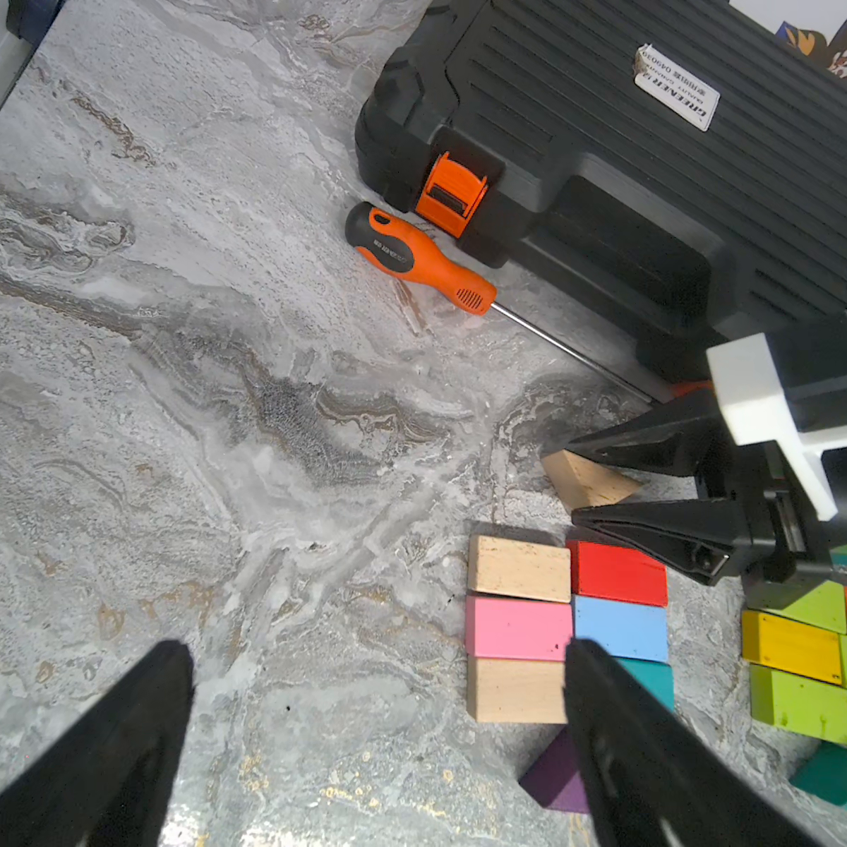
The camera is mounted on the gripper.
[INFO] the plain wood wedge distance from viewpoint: 11.5 inches.
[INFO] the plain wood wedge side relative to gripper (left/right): Right.
